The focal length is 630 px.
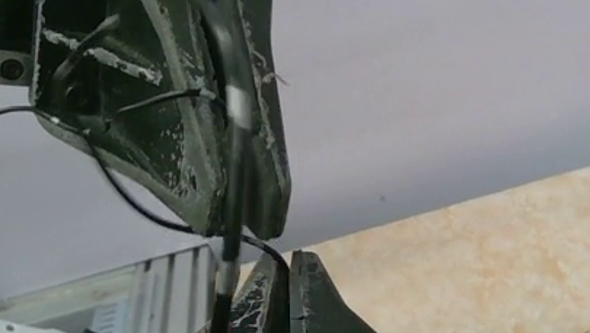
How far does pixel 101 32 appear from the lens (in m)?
0.145

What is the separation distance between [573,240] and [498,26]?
0.743 feet

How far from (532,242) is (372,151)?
196 mm

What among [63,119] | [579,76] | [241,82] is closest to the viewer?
[241,82]

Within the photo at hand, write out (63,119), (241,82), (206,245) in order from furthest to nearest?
1. (206,245)
2. (63,119)
3. (241,82)

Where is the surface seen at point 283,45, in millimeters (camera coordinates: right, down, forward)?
(-11, -120, 630)

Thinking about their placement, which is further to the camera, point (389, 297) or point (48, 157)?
point (48, 157)

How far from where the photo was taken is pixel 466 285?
57.9cm

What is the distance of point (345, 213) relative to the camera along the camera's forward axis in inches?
29.02

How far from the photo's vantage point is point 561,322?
514mm

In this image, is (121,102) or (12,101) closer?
(121,102)

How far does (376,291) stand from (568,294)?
17.3 centimetres

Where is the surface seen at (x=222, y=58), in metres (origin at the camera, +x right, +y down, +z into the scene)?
(-0.016, -0.023, 0.136)

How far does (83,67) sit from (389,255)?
528 millimetres

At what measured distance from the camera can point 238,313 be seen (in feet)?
0.341

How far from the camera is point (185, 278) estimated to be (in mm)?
701

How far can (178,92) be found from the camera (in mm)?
134

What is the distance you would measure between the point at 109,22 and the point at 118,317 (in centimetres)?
57.8

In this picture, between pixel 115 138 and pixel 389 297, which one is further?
pixel 389 297

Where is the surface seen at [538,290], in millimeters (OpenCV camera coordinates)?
(216, 110, 550)

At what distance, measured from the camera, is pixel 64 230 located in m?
0.716

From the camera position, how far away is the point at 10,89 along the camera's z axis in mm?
622

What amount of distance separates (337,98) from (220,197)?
1.777 feet
